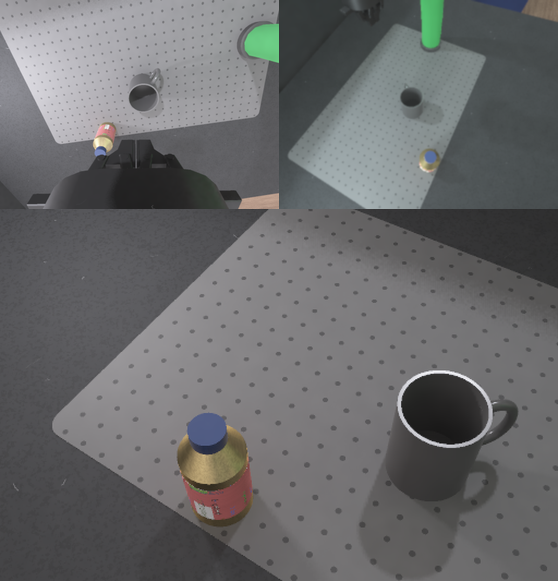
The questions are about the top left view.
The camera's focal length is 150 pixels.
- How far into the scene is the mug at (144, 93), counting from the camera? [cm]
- About 46.1 cm.
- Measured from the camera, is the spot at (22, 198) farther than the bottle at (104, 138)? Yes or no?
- Yes.
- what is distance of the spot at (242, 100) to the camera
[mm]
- About 477 mm.
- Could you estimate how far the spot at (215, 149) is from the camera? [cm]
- About 56.3 cm.
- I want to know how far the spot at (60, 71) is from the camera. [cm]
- About 43.6 cm.
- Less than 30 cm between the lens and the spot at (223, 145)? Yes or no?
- No.
